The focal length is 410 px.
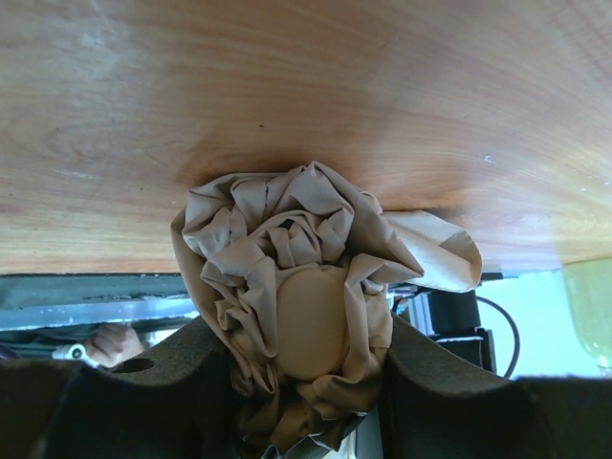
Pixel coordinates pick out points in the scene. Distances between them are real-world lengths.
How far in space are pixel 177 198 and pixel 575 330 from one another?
64.0 centimetres

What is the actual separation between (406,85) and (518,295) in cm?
83.0

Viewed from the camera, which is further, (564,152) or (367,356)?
(564,152)

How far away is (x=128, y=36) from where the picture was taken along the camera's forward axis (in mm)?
49

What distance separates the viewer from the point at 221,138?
7.8 centimetres

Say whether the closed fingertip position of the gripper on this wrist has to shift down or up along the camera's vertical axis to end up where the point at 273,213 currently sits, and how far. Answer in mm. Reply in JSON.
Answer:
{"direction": "up", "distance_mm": 22}

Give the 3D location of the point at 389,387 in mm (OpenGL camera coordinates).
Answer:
(15, -28, -73)

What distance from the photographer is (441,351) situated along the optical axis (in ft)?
0.274

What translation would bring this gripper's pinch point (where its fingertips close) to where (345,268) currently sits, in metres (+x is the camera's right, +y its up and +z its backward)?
(0.010, 0.011, 0.060)

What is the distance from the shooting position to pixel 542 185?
0.137m

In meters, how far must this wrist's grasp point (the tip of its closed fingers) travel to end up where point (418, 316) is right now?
0.453

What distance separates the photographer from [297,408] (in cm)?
8.4

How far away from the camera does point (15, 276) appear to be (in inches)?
7.96

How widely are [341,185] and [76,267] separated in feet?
0.529

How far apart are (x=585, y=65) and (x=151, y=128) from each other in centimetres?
7.2

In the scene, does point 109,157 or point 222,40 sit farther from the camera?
point 109,157

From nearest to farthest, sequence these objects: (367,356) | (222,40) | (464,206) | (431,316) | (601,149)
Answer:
(222,40), (367,356), (601,149), (464,206), (431,316)

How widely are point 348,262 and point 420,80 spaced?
4.2cm

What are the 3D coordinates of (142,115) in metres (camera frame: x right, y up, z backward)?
(-0.027, 0.019, -0.067)

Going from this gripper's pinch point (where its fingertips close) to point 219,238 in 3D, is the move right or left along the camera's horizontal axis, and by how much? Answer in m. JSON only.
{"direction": "left", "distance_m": 0.018}

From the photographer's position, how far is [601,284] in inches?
21.28

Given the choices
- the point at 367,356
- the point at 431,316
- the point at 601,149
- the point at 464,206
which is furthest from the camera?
the point at 431,316

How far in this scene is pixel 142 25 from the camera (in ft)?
0.155

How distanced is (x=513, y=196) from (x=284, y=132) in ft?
0.342

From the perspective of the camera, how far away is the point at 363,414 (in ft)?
0.271

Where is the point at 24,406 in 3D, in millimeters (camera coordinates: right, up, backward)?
(-22, -14, -31)

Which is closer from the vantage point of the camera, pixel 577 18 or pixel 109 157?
pixel 577 18
